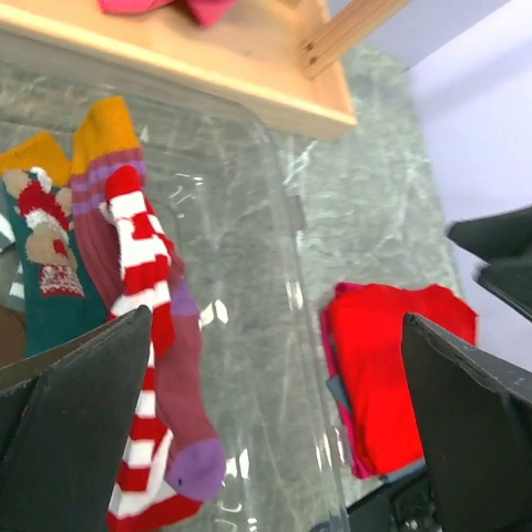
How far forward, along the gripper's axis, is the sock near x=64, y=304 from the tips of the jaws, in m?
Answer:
Close to 0.083 m.
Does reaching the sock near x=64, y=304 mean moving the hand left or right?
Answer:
From what I can see, left.
